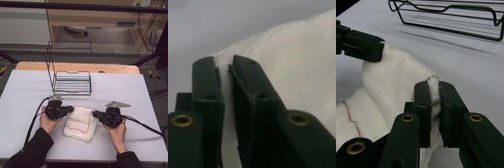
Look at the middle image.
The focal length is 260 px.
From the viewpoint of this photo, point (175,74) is 6.5 inches away.
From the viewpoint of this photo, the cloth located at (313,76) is 4.7 inches away.
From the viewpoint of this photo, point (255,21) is 8.8 inches away.
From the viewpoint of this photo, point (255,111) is 3.0 inches away.
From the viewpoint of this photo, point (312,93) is 4.8 inches away.
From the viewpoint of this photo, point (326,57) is 4.8 inches away.
